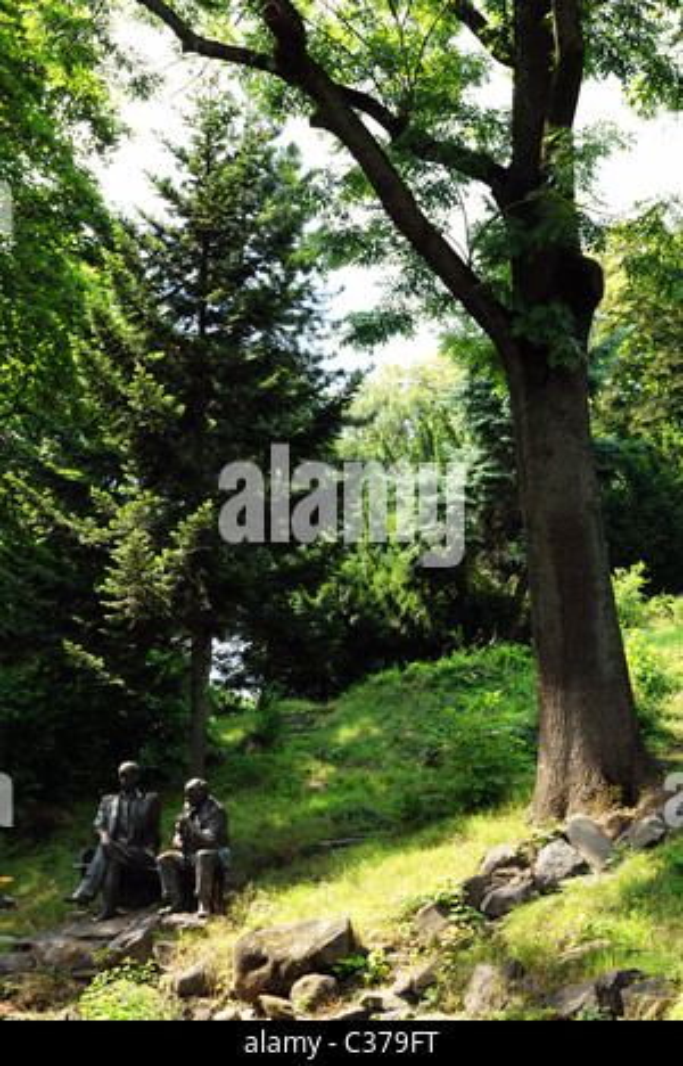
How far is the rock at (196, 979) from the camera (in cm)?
634.0
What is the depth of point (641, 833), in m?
6.52
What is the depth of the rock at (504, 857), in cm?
688.7
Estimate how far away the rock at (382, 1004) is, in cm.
548.0
